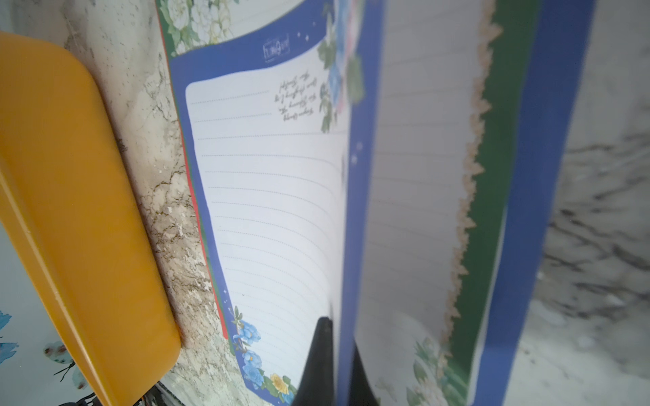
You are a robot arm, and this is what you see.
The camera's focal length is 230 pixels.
- Judge whether the point at [497, 131] lies more than 1.3 inches away from the camera. True or false?
- True
- Guess how far the point at [464, 52] is from the lens. Reply in plain English.
- The point at [464, 52] sits about 2.6 inches away.
- Estimate the distance that separates the point at [247, 41] and the point at [464, 52]. Reply in plain English.
- It comes to 3.6 inches.
- Who's closer to the camera, the point at [247, 41] or the point at [132, 219]? Reply in plain English.
- That's the point at [247, 41].
- between the point at [543, 160] and the point at [288, 163] which is further from camera
Reply in plain English.
- The point at [288, 163] lies farther out.
- what is distance of the point at [569, 324] to the camera
Reply in plain English.
- I'd say 2.9 inches.
- What's the spatial distance between the point at [497, 131] and the point at [132, 219]? Reply in plain English.
- The distance is about 11.2 inches.
